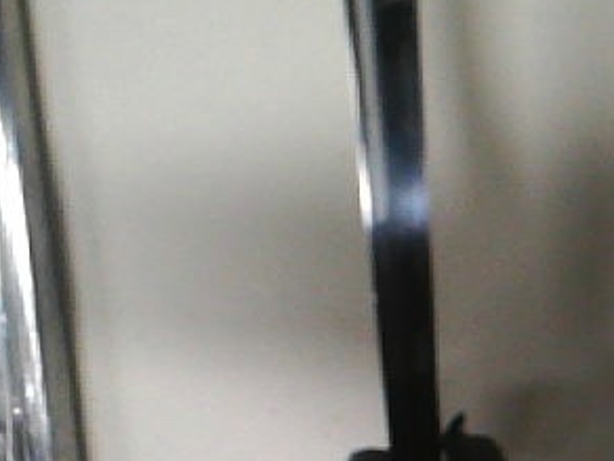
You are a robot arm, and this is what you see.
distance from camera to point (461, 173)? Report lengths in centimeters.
About 12.0 cm.
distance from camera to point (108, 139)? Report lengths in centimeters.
About 13.5 cm.
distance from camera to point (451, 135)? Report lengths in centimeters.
About 11.9 cm.
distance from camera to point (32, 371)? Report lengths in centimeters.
About 14.9 cm.
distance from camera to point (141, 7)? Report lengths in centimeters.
About 12.8 cm.
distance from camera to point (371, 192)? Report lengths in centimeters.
About 11.0 cm.
